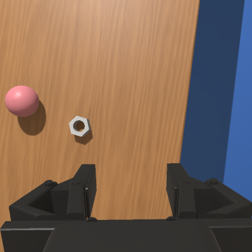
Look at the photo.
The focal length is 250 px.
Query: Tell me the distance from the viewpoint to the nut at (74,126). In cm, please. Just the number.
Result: 35.5
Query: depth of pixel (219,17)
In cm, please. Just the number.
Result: 108.4
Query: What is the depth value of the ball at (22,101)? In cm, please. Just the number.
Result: 33.1
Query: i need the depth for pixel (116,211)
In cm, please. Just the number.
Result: 35.4
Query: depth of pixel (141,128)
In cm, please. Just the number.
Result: 35.4
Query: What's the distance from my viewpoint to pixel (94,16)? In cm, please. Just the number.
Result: 36.6
